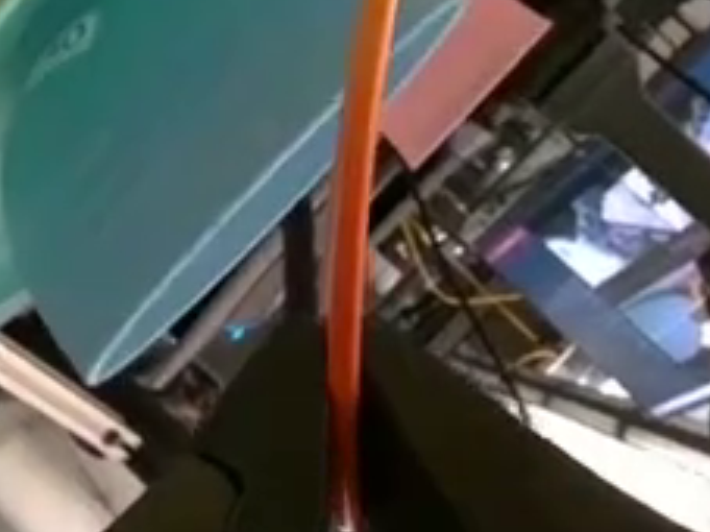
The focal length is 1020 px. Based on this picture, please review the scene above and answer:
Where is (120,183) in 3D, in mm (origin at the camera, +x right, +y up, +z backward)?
(-53, 19, -223)

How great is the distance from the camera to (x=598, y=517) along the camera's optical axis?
0.222 ft

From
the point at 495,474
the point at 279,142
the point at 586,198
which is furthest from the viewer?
the point at 586,198

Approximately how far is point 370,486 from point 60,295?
163 millimetres

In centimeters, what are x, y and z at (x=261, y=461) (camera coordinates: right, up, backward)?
(-0.7, -1.4, -7.4)

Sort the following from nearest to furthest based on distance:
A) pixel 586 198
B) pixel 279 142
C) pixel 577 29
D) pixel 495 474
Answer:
pixel 495 474
pixel 279 142
pixel 577 29
pixel 586 198

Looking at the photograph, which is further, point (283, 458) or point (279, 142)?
point (279, 142)

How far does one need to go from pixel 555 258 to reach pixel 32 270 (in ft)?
4.899

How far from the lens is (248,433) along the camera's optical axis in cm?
7.9

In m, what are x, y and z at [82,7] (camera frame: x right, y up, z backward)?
(-0.067, 0.063, -0.238)

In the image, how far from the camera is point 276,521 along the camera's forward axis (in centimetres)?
6.6

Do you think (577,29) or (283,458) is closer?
(283,458)

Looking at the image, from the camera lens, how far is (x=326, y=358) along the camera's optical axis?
9.5cm

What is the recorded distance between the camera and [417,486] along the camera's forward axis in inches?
2.98

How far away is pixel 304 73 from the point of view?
217 millimetres

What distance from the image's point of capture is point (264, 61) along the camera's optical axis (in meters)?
0.219

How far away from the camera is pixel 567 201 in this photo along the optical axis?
162.2cm

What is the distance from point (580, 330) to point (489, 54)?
137.6 cm

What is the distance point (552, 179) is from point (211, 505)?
1.597 m

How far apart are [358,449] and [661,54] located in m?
1.267

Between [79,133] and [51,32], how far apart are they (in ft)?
0.100

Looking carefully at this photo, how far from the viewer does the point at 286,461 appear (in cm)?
7.4

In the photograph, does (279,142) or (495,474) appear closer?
(495,474)
